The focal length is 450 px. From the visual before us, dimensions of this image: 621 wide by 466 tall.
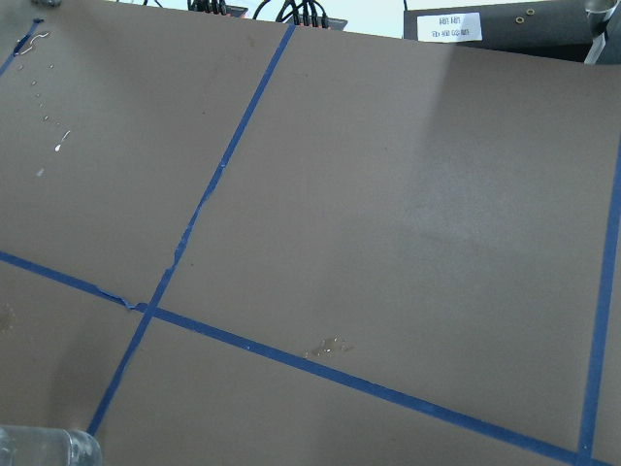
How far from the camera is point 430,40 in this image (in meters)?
0.575

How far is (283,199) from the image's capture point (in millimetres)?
480

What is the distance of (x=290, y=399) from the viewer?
396 millimetres

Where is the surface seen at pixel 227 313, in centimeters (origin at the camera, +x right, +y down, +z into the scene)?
(-8.2, 8.0, 43.8)

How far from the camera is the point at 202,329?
43.6 cm

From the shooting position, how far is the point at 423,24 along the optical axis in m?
0.590

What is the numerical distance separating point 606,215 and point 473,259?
13.1 cm

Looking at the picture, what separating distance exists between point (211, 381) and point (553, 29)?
56.8 centimetres

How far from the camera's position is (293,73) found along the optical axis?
55.1 cm

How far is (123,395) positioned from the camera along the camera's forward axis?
0.421 metres

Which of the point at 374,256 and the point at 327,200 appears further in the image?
the point at 327,200

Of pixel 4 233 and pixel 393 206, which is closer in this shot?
pixel 393 206

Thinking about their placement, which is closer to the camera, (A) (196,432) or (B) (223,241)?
(A) (196,432)

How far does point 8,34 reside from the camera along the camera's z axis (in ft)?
2.214

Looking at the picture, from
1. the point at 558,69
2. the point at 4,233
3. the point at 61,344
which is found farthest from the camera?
the point at 4,233

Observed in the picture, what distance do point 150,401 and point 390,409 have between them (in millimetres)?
219

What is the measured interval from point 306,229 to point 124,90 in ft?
1.067

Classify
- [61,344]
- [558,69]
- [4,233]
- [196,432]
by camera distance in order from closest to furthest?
[196,432] → [61,344] → [558,69] → [4,233]

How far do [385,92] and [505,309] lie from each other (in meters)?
0.271

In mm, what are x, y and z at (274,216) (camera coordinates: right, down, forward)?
(-40, -16, 474)

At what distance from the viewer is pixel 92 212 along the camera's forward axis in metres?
0.515

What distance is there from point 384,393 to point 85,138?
0.466 m

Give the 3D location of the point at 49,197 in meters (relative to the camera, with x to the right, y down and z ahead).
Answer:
(-0.313, -0.040, 0.534)
